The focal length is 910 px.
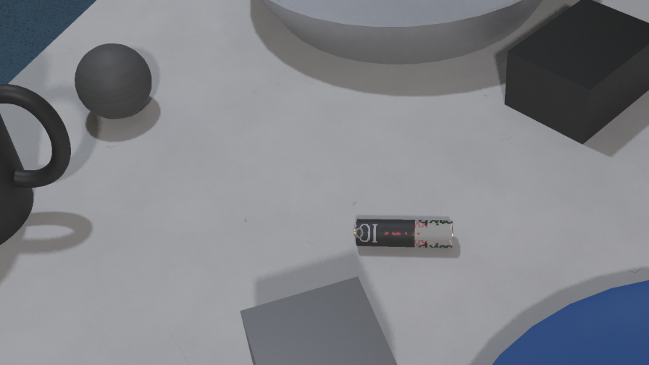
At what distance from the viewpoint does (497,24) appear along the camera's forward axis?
22.39 inches

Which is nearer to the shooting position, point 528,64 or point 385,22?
point 528,64

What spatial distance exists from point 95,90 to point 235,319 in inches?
7.17

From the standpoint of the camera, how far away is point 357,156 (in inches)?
20.90

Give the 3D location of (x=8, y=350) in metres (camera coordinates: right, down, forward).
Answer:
(-0.156, 0.083, 0.449)

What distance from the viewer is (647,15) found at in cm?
60.8

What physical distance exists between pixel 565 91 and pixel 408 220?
122 mm

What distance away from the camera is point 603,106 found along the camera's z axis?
51.7 centimetres

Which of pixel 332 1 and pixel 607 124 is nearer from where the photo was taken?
pixel 607 124

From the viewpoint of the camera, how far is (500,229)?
0.478 metres

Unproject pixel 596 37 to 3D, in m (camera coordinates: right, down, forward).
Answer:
(0.158, -0.085, 0.529)

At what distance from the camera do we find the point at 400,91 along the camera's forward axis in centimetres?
57.2

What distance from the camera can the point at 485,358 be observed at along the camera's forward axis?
42.0 centimetres

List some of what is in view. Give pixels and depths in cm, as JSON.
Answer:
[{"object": "ball", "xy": [113, 81], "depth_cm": 54.4}, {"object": "battery", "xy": [403, 233], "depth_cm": 46.6}]

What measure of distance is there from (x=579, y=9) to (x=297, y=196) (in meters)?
0.208

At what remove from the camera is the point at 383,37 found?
559 millimetres

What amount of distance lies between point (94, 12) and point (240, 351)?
341 mm

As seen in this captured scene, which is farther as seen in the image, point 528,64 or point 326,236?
point 528,64
